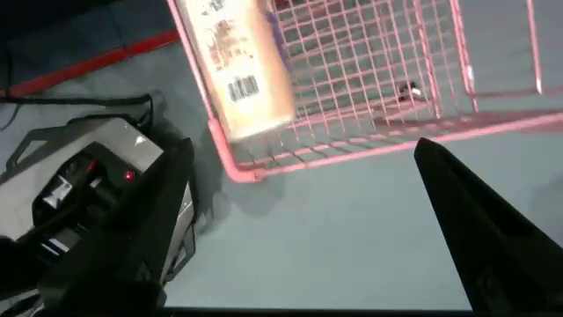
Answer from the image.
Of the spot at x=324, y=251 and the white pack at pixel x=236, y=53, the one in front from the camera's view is the white pack at pixel x=236, y=53.
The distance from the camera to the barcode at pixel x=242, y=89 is 28.1 centimetres.
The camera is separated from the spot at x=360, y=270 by 119.6 centimetres.
